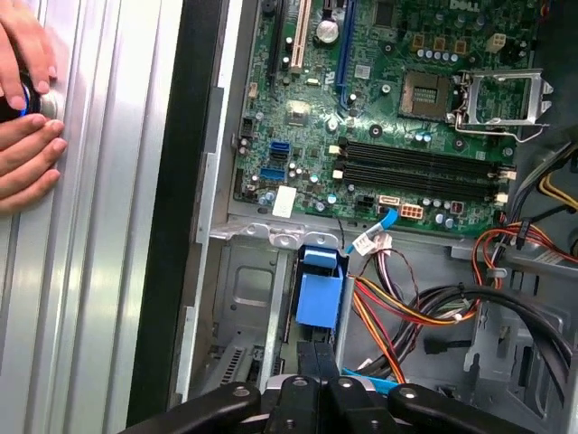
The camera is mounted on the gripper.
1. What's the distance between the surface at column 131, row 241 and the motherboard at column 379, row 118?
26.1 centimeters.
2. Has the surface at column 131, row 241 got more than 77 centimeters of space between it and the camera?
No.
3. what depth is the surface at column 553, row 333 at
22.4 centimeters.
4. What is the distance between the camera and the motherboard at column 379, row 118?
31.6 centimeters.
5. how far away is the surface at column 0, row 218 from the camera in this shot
33.9 centimeters.
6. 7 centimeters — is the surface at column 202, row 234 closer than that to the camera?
No.
